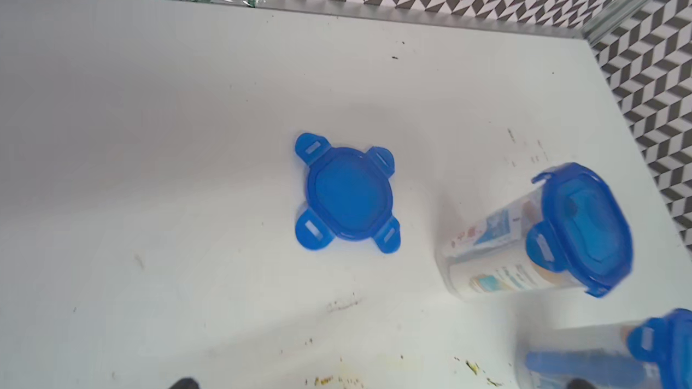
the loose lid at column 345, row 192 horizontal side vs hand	left
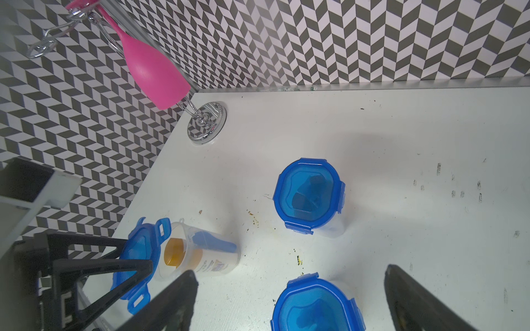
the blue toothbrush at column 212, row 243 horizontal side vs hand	left
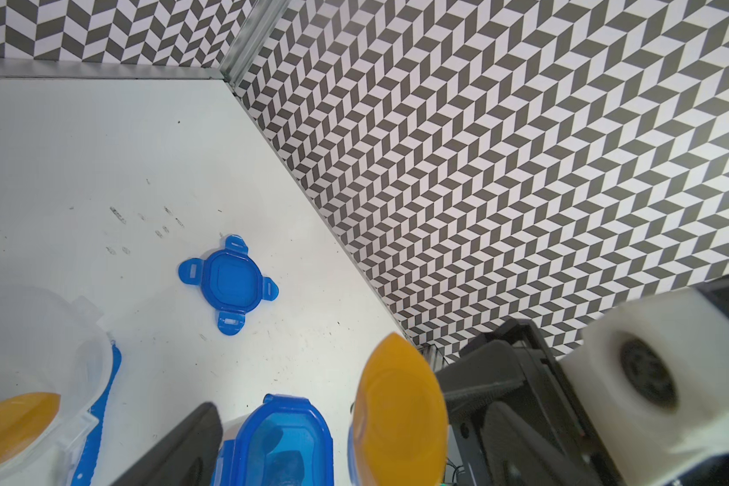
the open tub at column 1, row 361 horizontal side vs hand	left
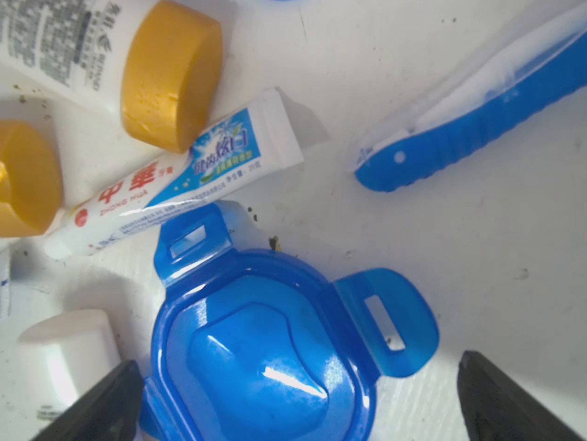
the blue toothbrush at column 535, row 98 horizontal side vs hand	right
